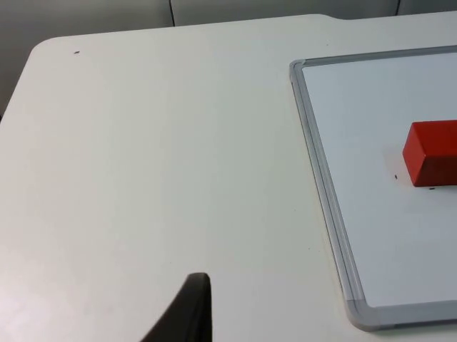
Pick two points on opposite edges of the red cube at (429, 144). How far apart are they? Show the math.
Actual span ≈ 6.8 cm
Edges: (429, 121), (429, 186)
Span in pixels = 186 - 121 = 65 px
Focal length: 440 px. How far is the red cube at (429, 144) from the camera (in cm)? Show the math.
Distance = focal length × actual span / span in pixels = 440 × 6.8 / 65 = 46.0 cm
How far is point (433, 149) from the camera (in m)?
0.44
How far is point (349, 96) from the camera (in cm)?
57.9
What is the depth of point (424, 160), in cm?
43.7
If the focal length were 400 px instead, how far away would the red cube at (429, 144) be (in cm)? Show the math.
Distance = focal length × actual span / span in pixels = 400 × 6.8 / 65 = 41.8 cm
